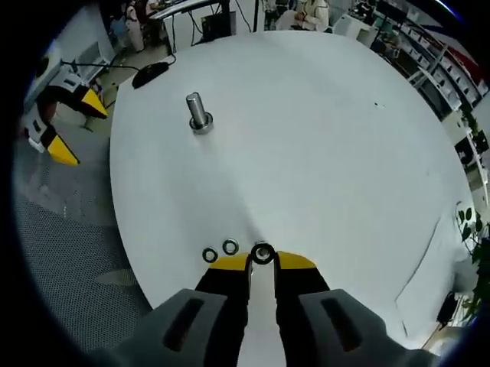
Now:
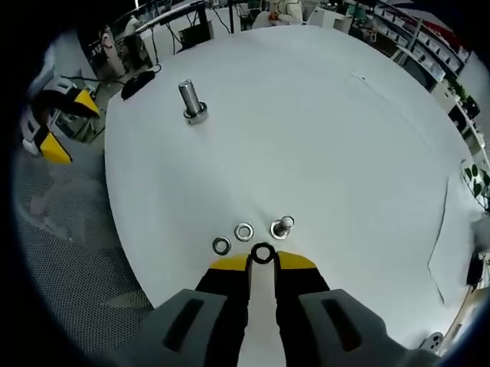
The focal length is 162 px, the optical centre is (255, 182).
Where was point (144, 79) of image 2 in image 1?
[157, 70]
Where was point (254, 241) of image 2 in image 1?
hidden
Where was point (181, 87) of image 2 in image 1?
[188, 100]
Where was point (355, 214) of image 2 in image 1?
[333, 246]
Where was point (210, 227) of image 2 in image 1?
[202, 237]
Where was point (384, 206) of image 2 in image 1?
[364, 242]
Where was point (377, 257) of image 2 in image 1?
[345, 286]
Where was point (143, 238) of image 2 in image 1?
[142, 236]
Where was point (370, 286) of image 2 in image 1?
hidden
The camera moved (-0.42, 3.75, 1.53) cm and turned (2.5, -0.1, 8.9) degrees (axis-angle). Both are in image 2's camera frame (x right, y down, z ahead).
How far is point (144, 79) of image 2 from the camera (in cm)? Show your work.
In image 1: (157, 70)
Lens distortion: too large to triangulate
Depth ~ 29.9 cm
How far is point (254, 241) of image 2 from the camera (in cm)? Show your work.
In image 1: hidden, so can't triangulate
Depth ~ 16.1 cm
